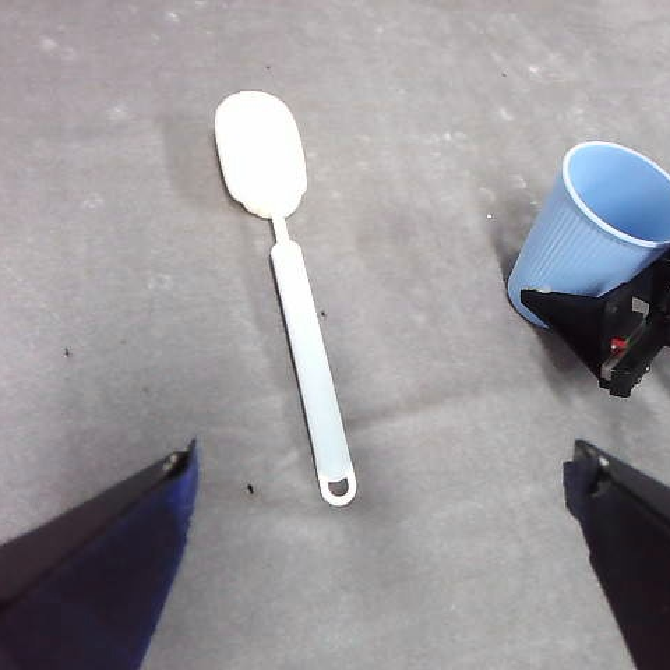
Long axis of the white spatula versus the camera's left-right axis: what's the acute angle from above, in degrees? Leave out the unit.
73
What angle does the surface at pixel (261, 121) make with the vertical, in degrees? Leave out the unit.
82
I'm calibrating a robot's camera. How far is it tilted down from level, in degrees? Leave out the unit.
55
